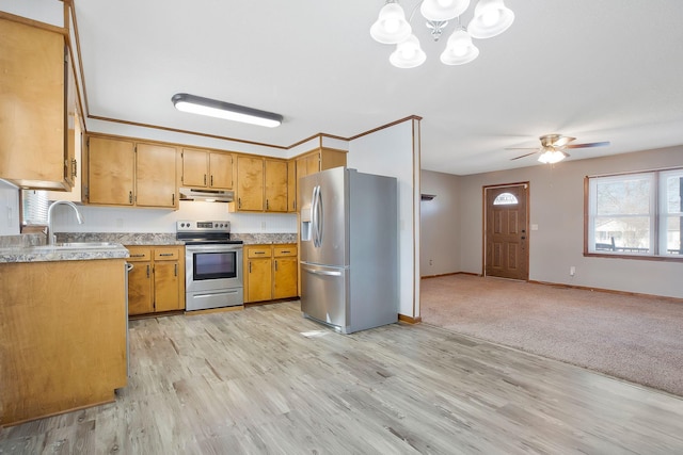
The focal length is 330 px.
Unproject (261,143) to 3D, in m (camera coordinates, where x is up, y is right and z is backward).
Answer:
(1.31, -1.23, -5.09)

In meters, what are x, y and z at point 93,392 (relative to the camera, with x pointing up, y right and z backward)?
(-1.06, -1.58, -2.09)

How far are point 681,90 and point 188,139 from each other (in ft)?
18.3

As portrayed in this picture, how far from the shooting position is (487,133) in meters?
4.68

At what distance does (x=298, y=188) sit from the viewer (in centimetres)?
532

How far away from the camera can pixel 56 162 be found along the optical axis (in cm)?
194

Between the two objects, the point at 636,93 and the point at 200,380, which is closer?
the point at 200,380

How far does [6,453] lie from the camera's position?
64.5 inches

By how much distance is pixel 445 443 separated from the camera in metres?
1.74

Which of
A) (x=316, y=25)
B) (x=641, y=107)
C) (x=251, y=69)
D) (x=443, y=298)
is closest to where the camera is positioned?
(x=316, y=25)

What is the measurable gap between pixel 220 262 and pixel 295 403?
2892mm

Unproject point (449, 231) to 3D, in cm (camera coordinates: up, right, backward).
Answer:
(-10, 264, -797)

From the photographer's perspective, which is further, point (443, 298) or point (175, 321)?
point (443, 298)

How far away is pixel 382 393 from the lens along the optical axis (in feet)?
7.48

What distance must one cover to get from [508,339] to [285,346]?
2.29 metres

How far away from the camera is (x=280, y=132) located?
14.8ft

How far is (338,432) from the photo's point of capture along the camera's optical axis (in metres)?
1.85

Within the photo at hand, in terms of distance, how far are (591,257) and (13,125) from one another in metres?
7.80

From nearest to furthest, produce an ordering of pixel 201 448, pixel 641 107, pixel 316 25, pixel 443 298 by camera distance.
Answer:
pixel 201 448, pixel 316 25, pixel 641 107, pixel 443 298

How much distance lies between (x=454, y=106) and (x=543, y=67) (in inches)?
38.6

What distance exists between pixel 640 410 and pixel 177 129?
5323 mm

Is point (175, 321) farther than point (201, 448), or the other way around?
point (175, 321)

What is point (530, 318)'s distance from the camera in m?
4.21
